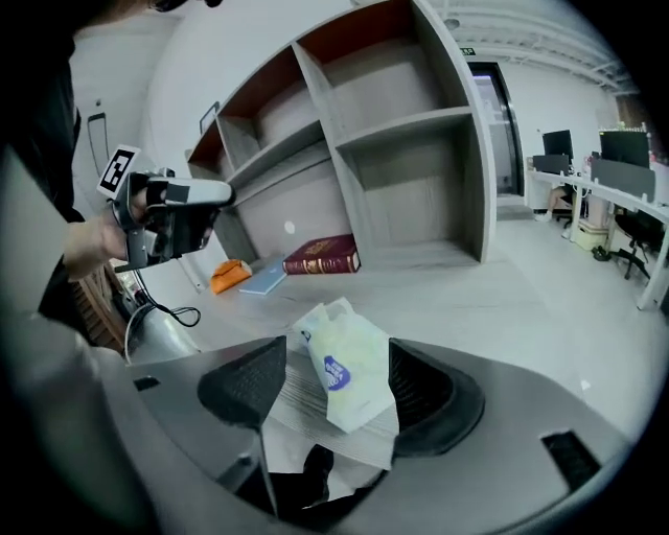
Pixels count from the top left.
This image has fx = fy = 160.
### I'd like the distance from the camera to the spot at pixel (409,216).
0.383 m

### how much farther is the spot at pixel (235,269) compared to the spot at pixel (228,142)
0.195 m

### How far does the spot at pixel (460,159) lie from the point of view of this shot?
0.259 m

